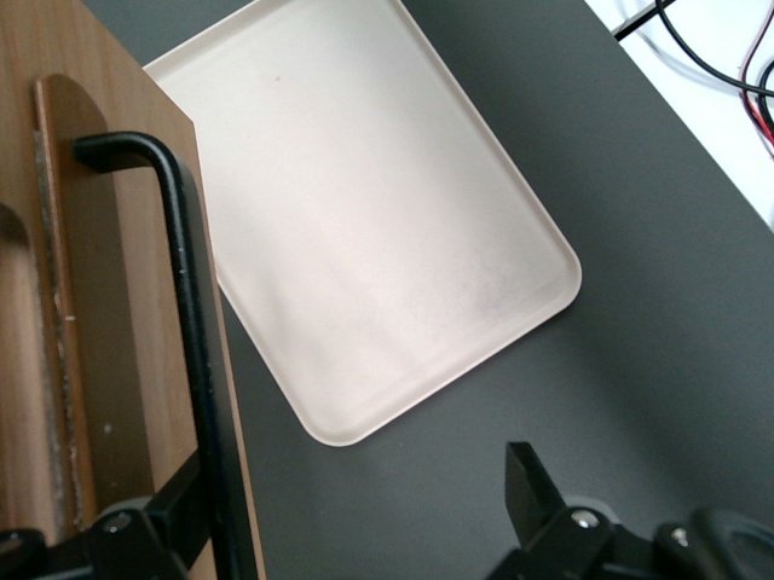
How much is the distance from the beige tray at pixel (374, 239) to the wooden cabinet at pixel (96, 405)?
approx. 29.5 centimetres
